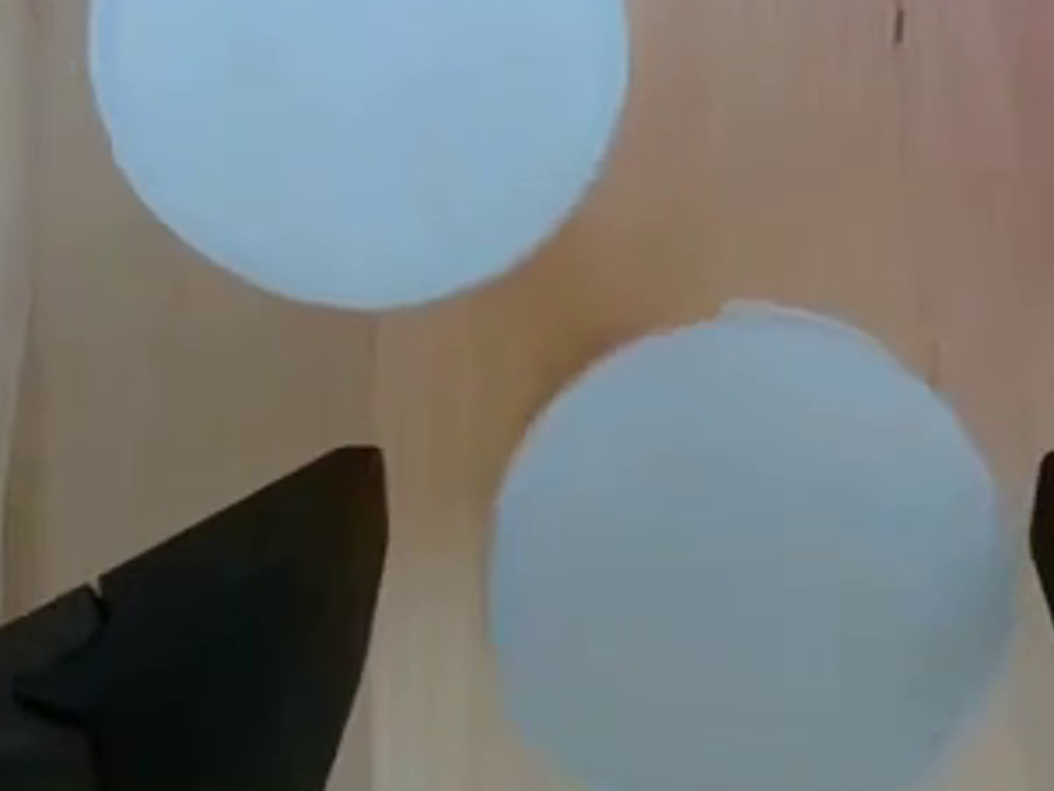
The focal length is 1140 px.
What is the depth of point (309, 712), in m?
0.09
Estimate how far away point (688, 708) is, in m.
0.09
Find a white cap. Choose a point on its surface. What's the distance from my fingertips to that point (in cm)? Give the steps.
Where the fingertips would meet: pixel (675, 503), depth ≈ 11.0 cm
White cap: pixel (362, 43), depth ≈ 9.5 cm
Forward = object depth - fingertip depth = 9.5 - 11.0 = -1.5 cm
Right of the fingertips ≈ -2.7 cm
Down from the fingertips ≈ -4.1 cm
Straight-line distance = √(forward² + right² + down²) = √((-1.5)² + (-2.7)² + (-4.1)²) = 5.1 cm
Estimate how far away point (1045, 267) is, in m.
0.16
